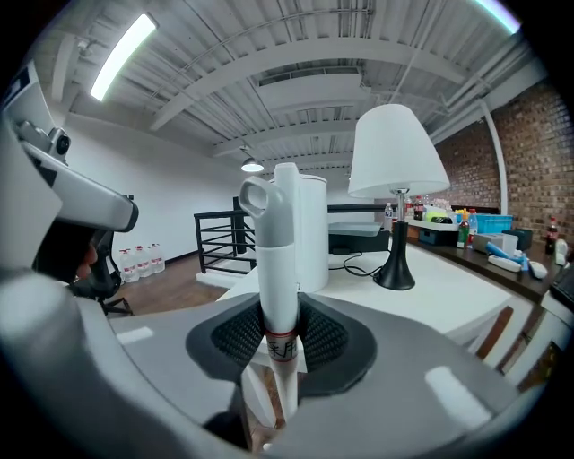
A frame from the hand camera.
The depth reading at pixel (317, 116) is 7.7 ft.
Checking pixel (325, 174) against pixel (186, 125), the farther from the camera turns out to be pixel (325, 174).
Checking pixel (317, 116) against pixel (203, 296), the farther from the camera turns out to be pixel (317, 116).
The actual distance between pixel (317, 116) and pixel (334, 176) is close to 9.5 ft.
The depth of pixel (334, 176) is 16.2 ft.
